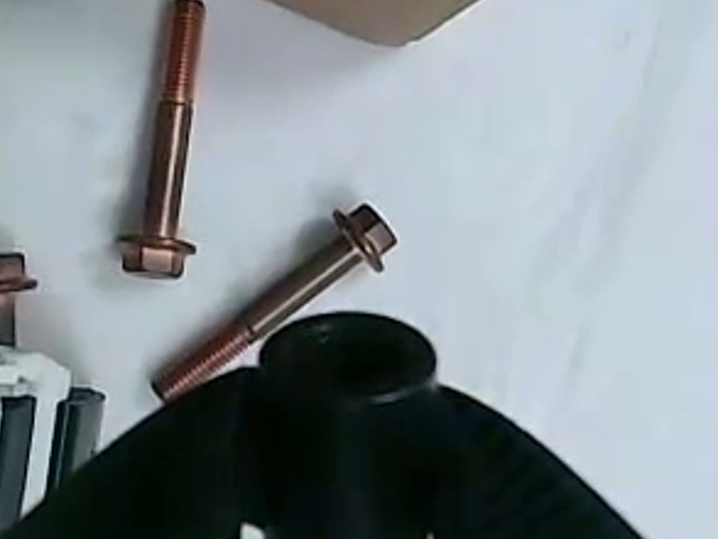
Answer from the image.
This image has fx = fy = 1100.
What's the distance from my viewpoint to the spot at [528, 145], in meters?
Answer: Around 0.309 meters.
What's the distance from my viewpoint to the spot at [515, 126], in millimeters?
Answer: About 308 millimeters.
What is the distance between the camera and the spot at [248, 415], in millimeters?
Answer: Maybe 129 millimeters.
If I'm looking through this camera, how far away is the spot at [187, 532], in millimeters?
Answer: Approximately 109 millimeters.
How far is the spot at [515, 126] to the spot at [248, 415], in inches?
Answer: It's about 7.8 inches.
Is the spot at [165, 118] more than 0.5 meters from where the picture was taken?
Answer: no
